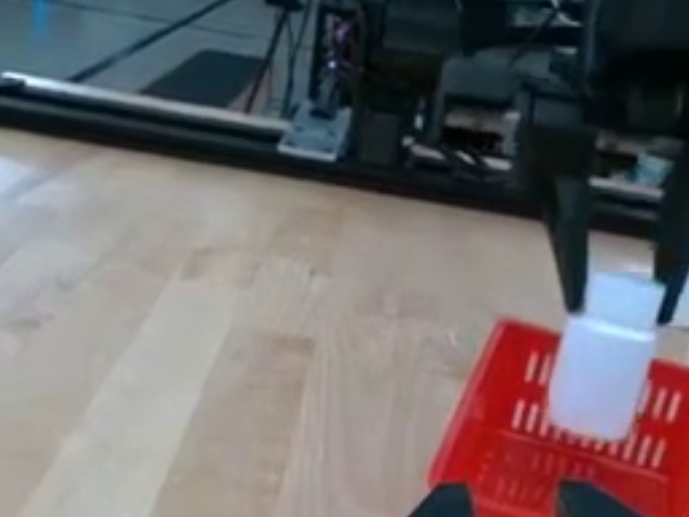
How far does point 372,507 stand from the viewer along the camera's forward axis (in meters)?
0.348

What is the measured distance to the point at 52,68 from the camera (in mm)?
3451

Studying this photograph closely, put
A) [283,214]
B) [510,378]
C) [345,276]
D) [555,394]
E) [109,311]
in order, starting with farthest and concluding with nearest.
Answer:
[283,214] → [345,276] → [109,311] → [510,378] → [555,394]

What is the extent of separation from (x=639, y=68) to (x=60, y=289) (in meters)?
0.321

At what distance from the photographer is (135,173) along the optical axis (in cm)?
68.2

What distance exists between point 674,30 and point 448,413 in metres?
0.203

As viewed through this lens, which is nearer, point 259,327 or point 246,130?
point 259,327

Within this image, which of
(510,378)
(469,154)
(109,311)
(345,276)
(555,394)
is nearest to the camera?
(555,394)

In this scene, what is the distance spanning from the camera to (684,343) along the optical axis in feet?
1.784

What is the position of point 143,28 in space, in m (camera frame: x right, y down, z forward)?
(-0.926, -1.066, 4.333)

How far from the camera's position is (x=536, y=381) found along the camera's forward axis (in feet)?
1.347

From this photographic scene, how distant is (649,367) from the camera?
0.396 meters

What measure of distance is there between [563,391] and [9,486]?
0.226 m

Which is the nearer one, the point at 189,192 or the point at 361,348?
the point at 361,348

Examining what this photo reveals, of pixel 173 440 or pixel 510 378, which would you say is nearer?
pixel 173 440

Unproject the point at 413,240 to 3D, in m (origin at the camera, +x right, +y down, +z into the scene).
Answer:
(0.051, -0.012, 0.638)

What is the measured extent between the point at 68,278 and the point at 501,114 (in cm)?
26.0

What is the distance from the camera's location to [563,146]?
0.363 metres

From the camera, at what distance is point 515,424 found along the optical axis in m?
0.414

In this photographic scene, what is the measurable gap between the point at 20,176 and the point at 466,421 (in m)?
0.423

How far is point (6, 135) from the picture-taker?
715 mm

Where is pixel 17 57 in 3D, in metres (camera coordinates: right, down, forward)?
(-1.219, -0.743, 3.504)

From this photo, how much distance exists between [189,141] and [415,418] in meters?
0.396
